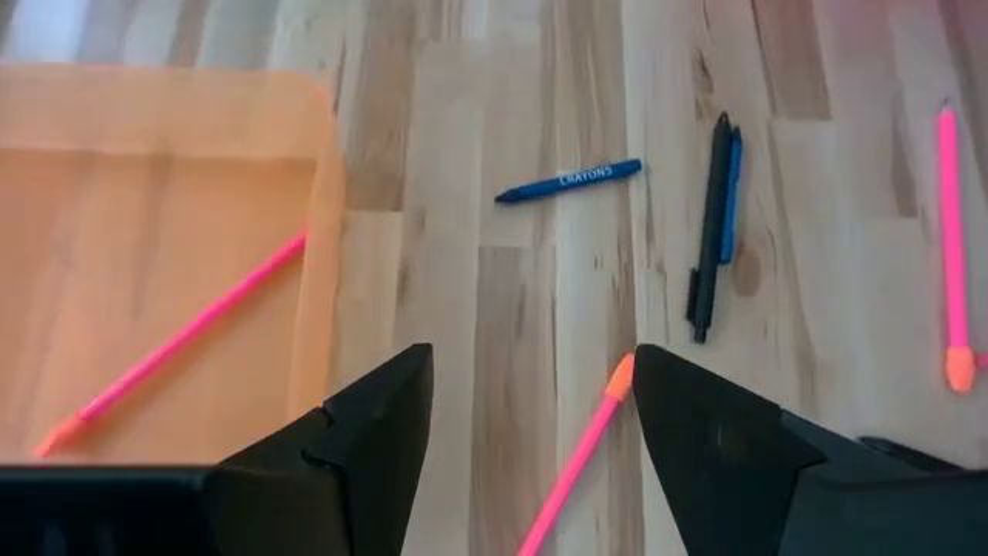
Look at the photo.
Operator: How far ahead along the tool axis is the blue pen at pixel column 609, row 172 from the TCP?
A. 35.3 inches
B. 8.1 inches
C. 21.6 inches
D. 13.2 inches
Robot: B
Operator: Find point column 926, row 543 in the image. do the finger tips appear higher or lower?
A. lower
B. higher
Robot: B
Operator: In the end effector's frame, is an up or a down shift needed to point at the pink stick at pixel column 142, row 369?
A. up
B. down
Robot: B
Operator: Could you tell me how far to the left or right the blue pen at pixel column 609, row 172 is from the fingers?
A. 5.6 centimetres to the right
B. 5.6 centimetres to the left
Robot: A
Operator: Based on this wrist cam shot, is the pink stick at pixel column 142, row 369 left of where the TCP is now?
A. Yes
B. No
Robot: A
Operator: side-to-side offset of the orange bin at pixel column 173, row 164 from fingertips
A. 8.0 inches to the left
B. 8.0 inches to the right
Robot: A
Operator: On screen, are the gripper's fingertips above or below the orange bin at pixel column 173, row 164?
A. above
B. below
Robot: B
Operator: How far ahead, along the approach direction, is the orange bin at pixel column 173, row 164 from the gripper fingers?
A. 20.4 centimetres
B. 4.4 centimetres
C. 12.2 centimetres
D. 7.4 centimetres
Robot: A
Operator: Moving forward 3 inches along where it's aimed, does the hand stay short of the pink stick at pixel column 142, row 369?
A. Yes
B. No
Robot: A
